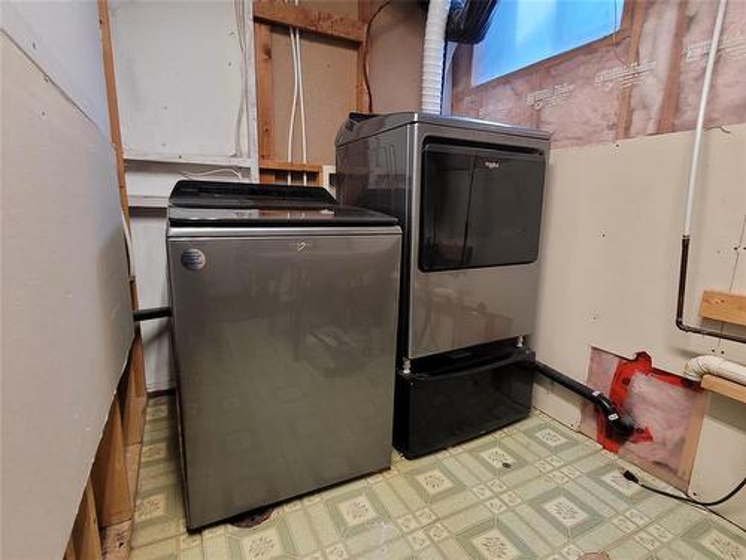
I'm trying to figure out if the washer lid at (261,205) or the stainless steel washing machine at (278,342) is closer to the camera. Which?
The stainless steel washing machine is closer.

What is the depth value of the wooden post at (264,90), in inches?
Somewhere near 77.7 inches.

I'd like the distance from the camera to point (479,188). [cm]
Somewhere near 161.5 centimeters.

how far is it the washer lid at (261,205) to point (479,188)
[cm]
Estimated: 75.3 centimeters.

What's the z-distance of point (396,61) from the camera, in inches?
Estimated at 89.2 inches.

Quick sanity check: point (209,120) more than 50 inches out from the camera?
yes

